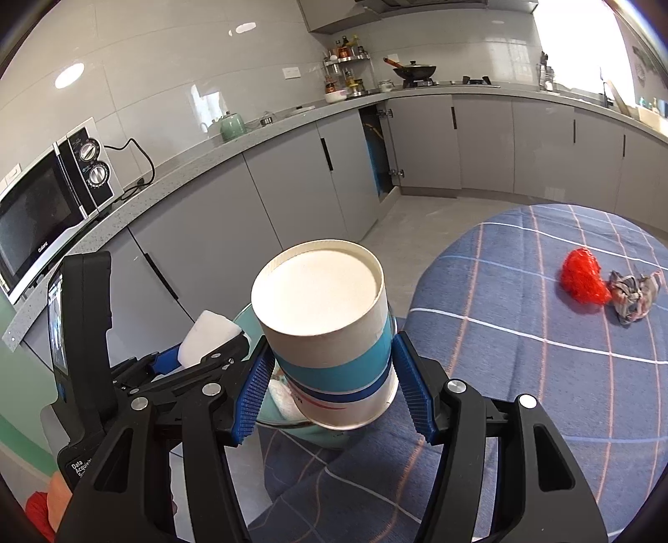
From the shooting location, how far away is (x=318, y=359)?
0.309 feet

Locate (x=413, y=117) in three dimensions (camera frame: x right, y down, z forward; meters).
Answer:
(0.530, -1.004, 1.379)

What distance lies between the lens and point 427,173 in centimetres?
160.2

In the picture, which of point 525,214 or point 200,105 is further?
point 200,105

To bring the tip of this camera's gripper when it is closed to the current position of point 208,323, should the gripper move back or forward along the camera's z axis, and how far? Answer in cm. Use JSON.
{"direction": "forward", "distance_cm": 7.4}

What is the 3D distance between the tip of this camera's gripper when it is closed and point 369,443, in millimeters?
106

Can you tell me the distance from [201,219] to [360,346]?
647 millimetres

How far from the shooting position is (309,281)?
0.359ft

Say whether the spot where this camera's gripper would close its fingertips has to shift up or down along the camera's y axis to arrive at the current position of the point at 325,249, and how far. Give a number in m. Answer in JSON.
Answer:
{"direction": "up", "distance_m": 0.048}

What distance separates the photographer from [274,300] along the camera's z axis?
4.10 inches

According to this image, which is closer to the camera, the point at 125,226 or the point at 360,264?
the point at 360,264

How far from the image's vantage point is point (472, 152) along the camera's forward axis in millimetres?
1334

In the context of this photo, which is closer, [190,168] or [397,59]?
[190,168]

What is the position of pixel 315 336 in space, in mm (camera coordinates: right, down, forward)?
(-5, 21, 88)

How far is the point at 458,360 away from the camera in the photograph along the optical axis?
0.191 m

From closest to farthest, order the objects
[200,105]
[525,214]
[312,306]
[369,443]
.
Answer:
1. [312,306]
2. [369,443]
3. [525,214]
4. [200,105]

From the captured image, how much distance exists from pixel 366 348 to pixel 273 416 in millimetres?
302

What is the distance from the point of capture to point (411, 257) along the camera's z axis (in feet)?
4.193

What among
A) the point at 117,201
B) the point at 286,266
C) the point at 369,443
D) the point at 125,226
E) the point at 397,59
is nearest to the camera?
the point at 286,266

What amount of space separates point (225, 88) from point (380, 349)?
1.533 metres

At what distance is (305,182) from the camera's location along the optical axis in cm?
92.7

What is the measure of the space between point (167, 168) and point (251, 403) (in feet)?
3.994

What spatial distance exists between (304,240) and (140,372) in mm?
856

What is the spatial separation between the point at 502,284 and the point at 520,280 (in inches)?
1.08

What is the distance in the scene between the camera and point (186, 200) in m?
0.563

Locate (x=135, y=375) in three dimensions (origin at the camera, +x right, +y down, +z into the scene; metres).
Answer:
(-0.150, 0.078, 0.145)

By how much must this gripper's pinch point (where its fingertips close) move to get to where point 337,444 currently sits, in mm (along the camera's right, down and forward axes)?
(9, 202, 176)
